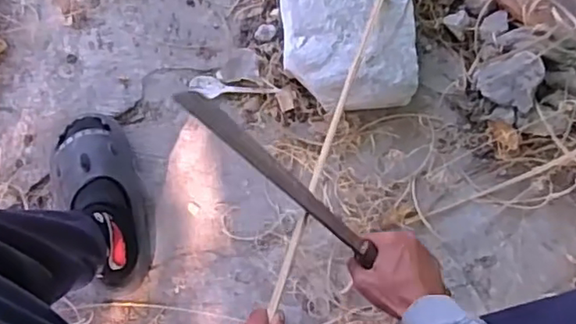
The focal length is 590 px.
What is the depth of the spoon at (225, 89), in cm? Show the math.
Opposite edges: (188, 81), (269, 96)
True span parallel to the image plane ≈ 13.4 cm
Span in pixels = √((269 − 188)² + (96 − 81)²) = 82 px
Distance = focal length × true span ÷ span in pixels = 590 × 13.4 ÷ 82 = 96.4 cm
